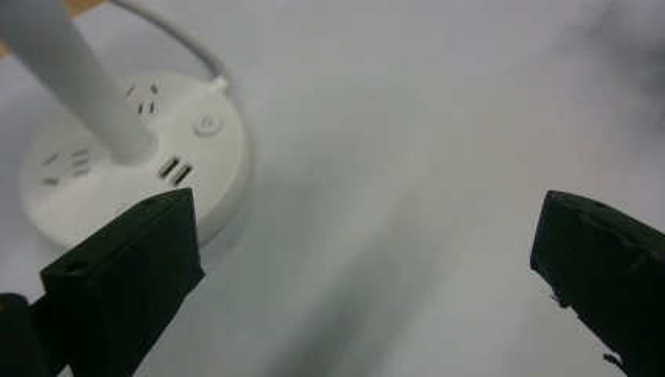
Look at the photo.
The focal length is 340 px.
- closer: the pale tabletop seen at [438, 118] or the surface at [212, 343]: the surface at [212, 343]
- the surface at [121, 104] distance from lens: 152 mm
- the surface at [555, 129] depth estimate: 237 mm
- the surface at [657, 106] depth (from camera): 253 mm
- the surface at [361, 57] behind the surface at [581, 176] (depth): 42 mm
